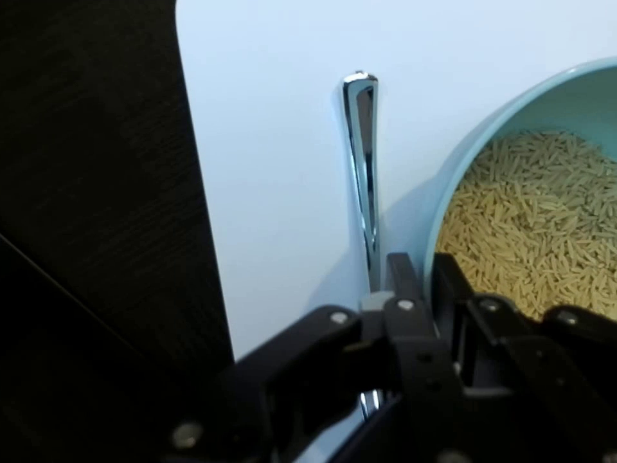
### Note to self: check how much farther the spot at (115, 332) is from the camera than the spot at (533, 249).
about 58 cm

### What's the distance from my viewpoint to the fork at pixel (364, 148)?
about 22 cm

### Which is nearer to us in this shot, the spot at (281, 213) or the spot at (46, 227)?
the spot at (281, 213)

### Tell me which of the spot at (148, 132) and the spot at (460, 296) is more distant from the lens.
the spot at (148, 132)

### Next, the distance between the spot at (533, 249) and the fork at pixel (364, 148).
about 10 cm

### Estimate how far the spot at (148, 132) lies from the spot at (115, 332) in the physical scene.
about 34 cm

